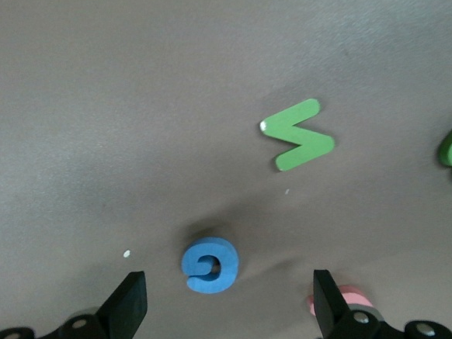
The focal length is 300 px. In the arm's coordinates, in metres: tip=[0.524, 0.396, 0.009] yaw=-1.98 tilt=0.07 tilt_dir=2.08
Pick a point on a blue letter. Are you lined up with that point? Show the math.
Blue letter: pixel (210, 264)
Spot straight below the gripper: (230, 272)
Error right in the picture ≈ -0.011 m
Error up in the picture ≈ 0.005 m
Picture right, in the arm's axes = (cos(yaw), sin(yaw)) = (cos(-1.98), sin(-1.98)) = (-0.398, -0.917)
Picture up, in the arm's axes = (-sin(yaw), cos(yaw)) = (0.917, -0.398)
Move = error right · picture right + error up · picture up = -0.011 · (-0.398, -0.917) + 0.005 · (0.917, -0.398) = (0.009, 0.008) m
Target = tip + move = (0.524, 0.396) + (0.009, 0.008) = (0.533, 0.404) m
Length of the move = √(0.009² + 0.008²) = 0.012 m
Lined up (within 0.02 m)? 0.012 < 0.02, so yes
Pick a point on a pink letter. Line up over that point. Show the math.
Pink letter: pixel (359, 299)
Spot straight below the gripper: (230, 272)
Error right in the picture ≈ 0.073 m
Error up in the picture ≈ -0.016 m
Picture right, in the arm's axes = (cos(yaw), sin(yaw)) = (cos(-1.98), sin(-1.98)) = (-0.398, -0.917)
Picture up, in the arm's axes = (-sin(yaw), cos(yaw)) = (0.917, -0.398)
Move = error right · picture right + error up · picture up = 0.073 · (-0.398, -0.917) + (-0.016) · (0.917, -0.398) = (-0.044, -0.061) m
Target = tip + move = (0.524, 0.396) + (-0.044, -0.061) = (0.480, 0.335) m
Length of the move = √((-0.044)² + (-0.061)²) = 0.075 m
Lined up before moving (within 0.02 m)? 0.075 ≥ 0.02, so no
